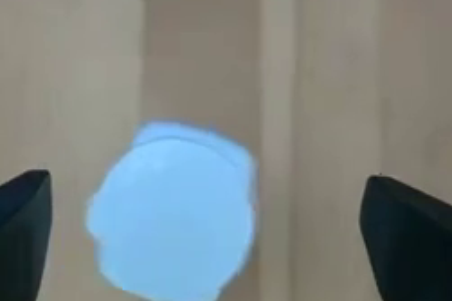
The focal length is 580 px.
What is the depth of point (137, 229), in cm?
13.8
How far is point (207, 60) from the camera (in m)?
0.228
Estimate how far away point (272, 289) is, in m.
0.214
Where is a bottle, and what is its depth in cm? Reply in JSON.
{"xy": [175, 213], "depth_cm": 13.8}
